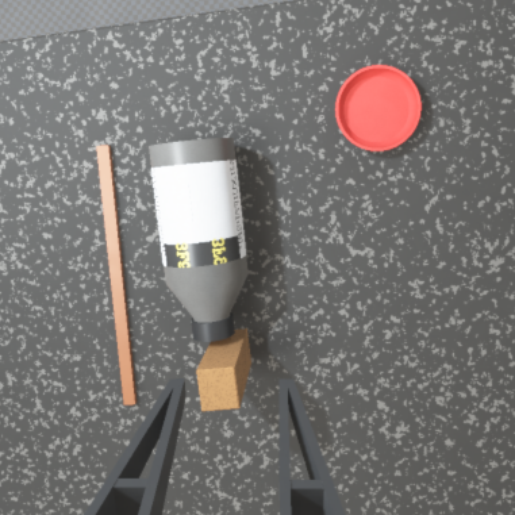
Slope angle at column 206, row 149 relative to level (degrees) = 29
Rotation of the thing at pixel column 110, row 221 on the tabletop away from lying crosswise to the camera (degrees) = 86
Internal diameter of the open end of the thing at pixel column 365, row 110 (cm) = 5.5
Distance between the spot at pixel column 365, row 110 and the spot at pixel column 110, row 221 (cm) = 20.5
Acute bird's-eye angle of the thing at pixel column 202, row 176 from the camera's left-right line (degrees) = 84
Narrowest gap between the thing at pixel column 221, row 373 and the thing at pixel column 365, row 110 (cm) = 15.9
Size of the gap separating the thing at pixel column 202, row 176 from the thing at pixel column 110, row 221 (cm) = 4.2
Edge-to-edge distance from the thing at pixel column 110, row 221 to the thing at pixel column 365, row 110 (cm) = 16.7
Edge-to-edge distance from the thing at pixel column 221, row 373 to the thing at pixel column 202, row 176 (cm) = 0.6
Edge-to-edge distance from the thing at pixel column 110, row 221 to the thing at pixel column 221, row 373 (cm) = 6.7
